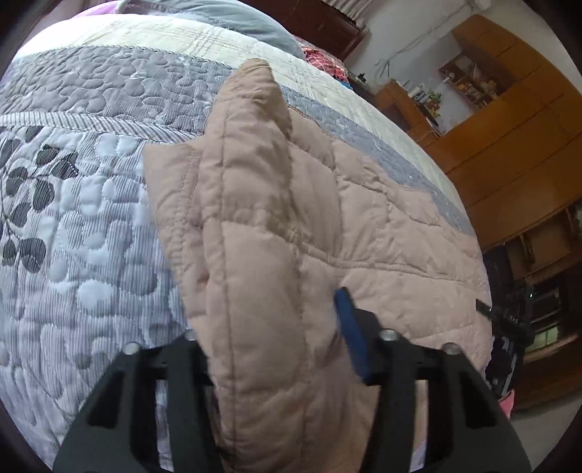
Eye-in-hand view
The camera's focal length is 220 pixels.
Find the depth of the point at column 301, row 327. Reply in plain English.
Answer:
Relative to the camera, the point at column 301, row 327 sits at a depth of 3.4 in.
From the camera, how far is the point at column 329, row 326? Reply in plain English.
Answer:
From where the picture was taken, the point at column 329, row 326 is about 3.8 in away.
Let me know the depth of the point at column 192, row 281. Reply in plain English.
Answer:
Along the camera's viewing axis, the point at column 192, row 281 is 3.3 in out.
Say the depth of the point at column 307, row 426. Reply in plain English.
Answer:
From the viewpoint of this photo, the point at column 307, row 426 is 2.7 in away.
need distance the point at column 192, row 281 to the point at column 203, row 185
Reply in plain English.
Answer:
In the real scene, the point at column 192, row 281 and the point at column 203, row 185 are separated by 1.6 in, point to point.
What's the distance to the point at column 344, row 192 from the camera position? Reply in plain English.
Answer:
The point at column 344, row 192 has a depth from the camera of 5.7 in.
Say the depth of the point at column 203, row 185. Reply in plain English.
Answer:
From where the picture was taken, the point at column 203, row 185 is about 3.4 in away.
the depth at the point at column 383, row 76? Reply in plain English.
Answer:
The depth of the point at column 383, row 76 is 81.9 in.
